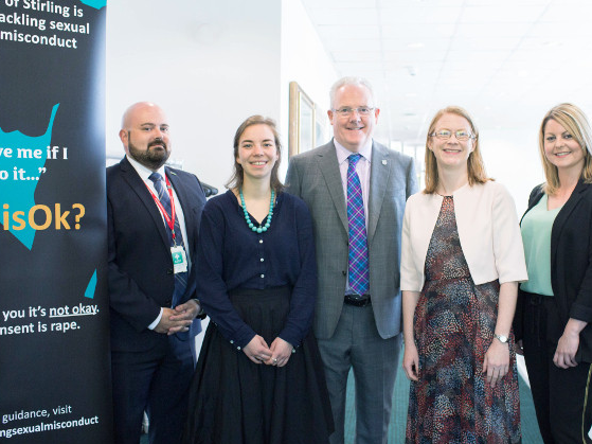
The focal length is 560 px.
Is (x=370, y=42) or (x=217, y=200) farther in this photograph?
(x=370, y=42)

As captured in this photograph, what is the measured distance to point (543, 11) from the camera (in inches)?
197

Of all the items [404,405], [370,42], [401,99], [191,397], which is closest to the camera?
[191,397]

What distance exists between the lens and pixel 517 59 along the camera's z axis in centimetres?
685

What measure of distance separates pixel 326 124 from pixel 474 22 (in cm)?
205

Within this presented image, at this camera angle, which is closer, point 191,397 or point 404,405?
point 191,397

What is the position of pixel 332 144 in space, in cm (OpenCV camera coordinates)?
(15, -31, 223)

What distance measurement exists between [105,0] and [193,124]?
243 cm

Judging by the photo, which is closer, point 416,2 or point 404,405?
point 404,405

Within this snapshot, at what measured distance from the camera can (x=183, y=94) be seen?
416 centimetres

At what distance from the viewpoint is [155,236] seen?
207cm

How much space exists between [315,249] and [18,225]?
3.12 feet

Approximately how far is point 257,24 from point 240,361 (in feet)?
9.33

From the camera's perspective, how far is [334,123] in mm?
2212

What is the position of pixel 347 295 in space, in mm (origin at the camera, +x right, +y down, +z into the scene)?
(196, 273, 2086)

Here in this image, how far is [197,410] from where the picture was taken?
6.21ft

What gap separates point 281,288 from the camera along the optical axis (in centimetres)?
196

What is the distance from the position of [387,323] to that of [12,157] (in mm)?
1336

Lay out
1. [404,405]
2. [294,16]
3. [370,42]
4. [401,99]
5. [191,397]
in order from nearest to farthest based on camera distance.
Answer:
1. [191,397]
2. [404,405]
3. [294,16]
4. [370,42]
5. [401,99]

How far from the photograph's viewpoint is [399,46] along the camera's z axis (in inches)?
245

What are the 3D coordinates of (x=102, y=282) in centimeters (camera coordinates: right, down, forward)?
(-57, 18, 172)

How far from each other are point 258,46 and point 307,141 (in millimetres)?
1206

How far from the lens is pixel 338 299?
2.06 metres
